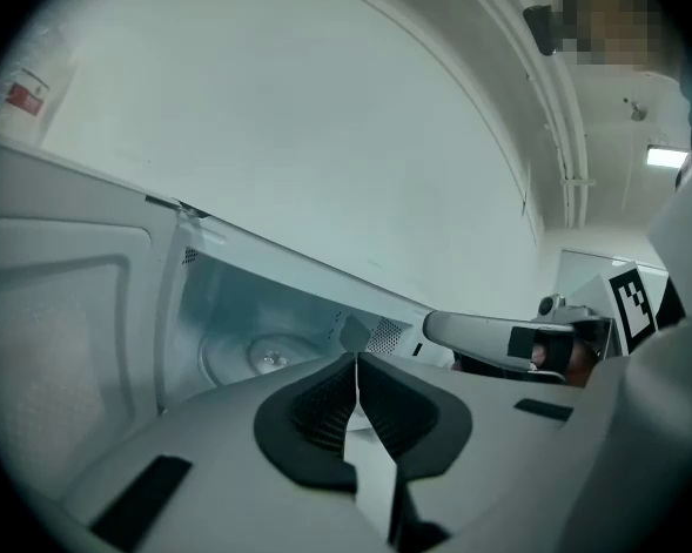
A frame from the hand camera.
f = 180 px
Is the gap between the camera and the point at [212, 324] smaller than 0.2m? Answer yes or no. -> No
Quick one: depth of the point at [215, 316]? In meters, please. -> Approximately 0.316m
Determine whether the point at [318, 337] or the point at [266, 351] is closer to the camera. -> The point at [266, 351]
Quick one: the point at [248, 344] nearer the lens than the point at [392, 346]? Answer yes or no. -> No
